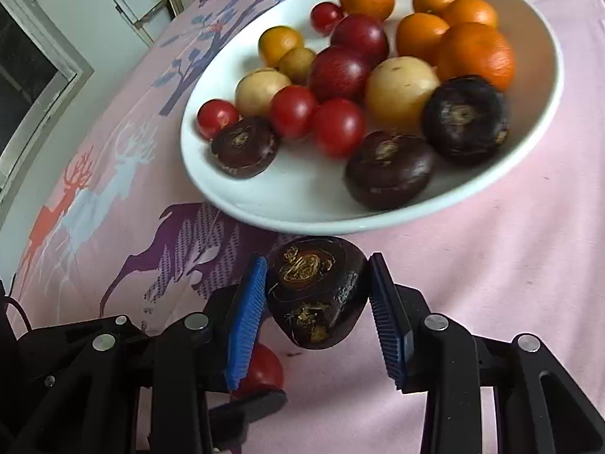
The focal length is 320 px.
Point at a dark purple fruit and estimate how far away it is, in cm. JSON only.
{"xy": [388, 171], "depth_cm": 13.1}
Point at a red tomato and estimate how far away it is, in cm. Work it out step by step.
Position in the image: (340, 119)
Opposite edges: (338, 98), (338, 157)
Span in the image = 157 - 98 = 59 px
True span ~ 3.1 cm
Distance from the camera = focal length * true span / span in the image = 320 * 3.1 / 59 = 16.8 cm
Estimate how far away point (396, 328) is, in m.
0.077
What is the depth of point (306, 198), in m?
0.169
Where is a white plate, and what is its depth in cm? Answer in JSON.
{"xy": [299, 194], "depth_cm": 17.2}
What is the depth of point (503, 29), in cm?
17.2
